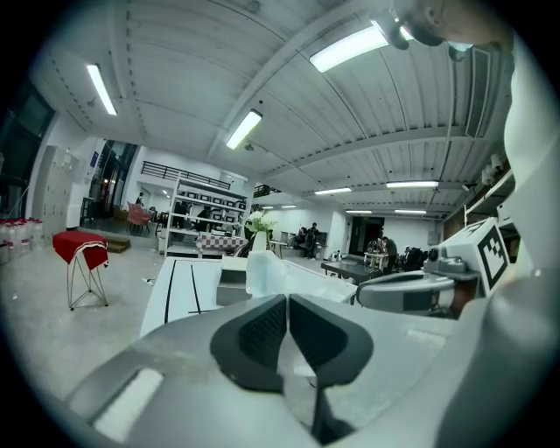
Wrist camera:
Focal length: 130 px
How far does the camera sit from pixel (362, 164) in cm?
238 centimetres

what depth is pixel (241, 170) at
Give it in cm.
346 centimetres

Say the depth of pixel (265, 226). Give it in cm.
63 centimetres

Quick one: pixel (381, 249) or pixel (378, 288), which is farther out from the camera?
pixel (381, 249)

How far away does pixel (211, 150) sit from the point where this was shot in cm?
251 centimetres

How far into the scene is pixel (282, 144), counting from the camera in cm?
236 centimetres

Judging from the image, how far is pixel (362, 164) from pixel (211, 150) in cm?
332 centimetres

Pixel (282, 144) to pixel (241, 170), how far in cm?
158 centimetres

